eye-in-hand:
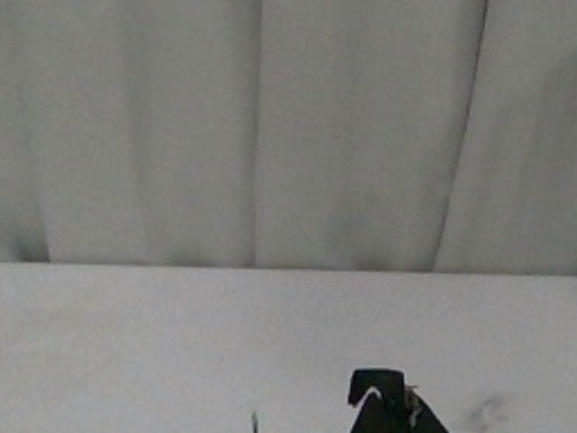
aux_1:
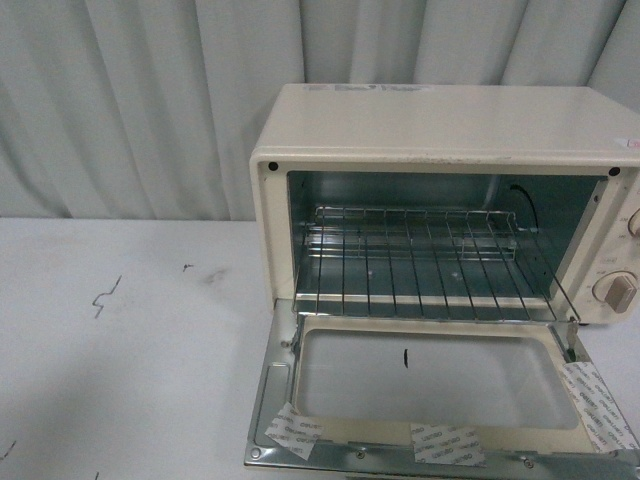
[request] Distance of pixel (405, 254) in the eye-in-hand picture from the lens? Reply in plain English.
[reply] Approximately 564 mm.
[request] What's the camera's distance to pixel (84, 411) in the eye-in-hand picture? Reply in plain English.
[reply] I'd estimate 470 mm.
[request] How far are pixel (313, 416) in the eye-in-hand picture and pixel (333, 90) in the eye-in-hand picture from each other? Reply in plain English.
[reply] Around 174 mm, point to point.
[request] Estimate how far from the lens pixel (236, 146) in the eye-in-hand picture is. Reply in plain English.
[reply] Depth: 517 mm.
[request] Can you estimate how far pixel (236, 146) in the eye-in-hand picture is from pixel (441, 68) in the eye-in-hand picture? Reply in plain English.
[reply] About 124 mm apart.
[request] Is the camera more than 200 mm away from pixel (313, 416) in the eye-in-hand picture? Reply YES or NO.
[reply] YES
